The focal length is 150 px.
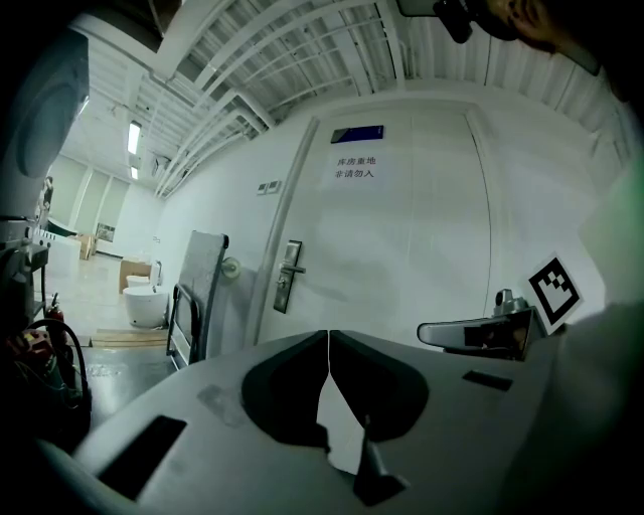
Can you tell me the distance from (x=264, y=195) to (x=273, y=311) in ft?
2.290

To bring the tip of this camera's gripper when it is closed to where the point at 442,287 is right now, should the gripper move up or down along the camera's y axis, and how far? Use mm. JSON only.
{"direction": "down", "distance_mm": 47}

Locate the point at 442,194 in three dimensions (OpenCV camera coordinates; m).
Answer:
(0.441, -0.232, 0.461)

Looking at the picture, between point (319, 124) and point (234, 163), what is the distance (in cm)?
97.0

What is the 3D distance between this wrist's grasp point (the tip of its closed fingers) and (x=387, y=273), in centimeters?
44.3

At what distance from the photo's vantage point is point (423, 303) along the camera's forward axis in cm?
43.4

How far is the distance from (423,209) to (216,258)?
0.948m

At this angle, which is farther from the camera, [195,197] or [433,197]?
[195,197]

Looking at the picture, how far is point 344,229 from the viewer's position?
593 millimetres

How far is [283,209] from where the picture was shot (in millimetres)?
760

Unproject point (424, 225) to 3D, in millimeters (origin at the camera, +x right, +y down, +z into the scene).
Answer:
(352, -108, 474)

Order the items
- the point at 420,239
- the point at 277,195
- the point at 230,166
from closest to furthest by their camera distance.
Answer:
the point at 420,239 < the point at 277,195 < the point at 230,166

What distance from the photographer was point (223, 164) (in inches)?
54.62

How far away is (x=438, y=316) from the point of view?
405mm

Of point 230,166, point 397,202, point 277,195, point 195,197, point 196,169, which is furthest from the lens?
point 196,169

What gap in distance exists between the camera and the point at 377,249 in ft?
1.732

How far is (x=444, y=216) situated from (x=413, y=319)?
37.3 cm

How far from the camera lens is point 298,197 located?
727mm

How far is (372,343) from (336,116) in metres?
1.160

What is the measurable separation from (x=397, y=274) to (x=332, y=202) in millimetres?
396

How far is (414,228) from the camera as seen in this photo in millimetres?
487

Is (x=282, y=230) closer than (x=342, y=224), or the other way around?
(x=342, y=224)

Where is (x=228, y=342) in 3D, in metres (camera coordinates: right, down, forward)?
(-0.608, 0.551, 0.803)

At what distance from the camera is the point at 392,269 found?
49.4 cm

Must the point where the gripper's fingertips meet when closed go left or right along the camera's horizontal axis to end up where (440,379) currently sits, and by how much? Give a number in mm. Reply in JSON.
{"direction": "right", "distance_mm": 37}

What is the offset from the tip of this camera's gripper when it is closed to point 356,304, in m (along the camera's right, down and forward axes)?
(0.108, 0.117, 0.412)

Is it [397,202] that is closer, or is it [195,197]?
[397,202]
